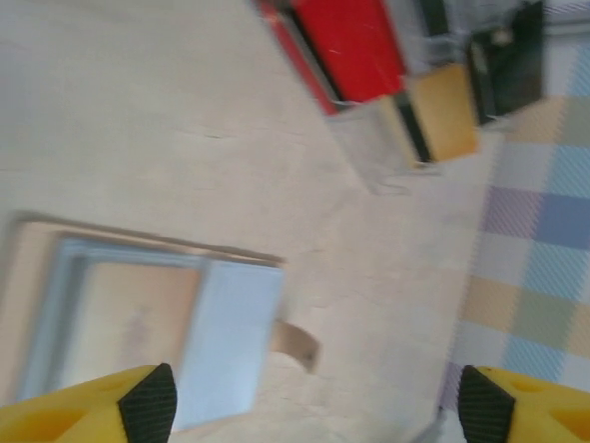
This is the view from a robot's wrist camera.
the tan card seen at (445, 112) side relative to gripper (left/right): right
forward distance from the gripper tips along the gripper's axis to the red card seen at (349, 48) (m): 0.18
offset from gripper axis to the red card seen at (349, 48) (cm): 2 right, then 7 up
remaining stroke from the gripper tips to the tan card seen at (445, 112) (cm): 22
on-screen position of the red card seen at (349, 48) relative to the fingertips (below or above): above
